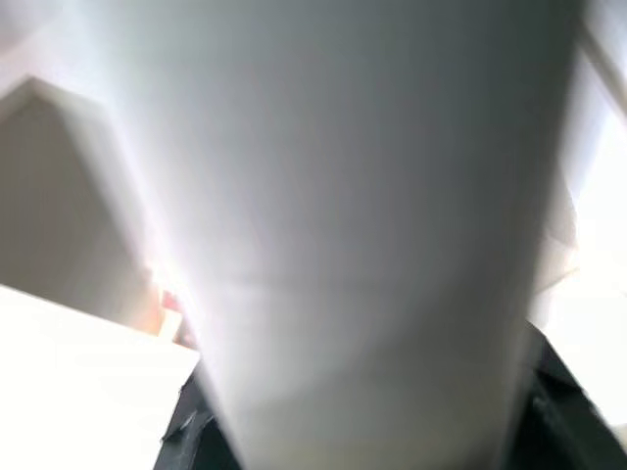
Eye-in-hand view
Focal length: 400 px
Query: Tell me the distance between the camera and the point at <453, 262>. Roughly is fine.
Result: 2 inches
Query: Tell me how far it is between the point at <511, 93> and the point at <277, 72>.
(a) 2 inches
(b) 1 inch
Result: (b)
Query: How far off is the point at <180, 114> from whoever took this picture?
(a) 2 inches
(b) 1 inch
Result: (a)
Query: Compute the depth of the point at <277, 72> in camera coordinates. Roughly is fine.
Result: 2 inches
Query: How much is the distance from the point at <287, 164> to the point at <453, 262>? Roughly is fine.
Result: 1 inch
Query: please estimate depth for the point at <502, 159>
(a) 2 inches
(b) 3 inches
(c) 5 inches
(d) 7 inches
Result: (a)
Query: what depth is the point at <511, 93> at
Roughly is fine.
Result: 2 inches
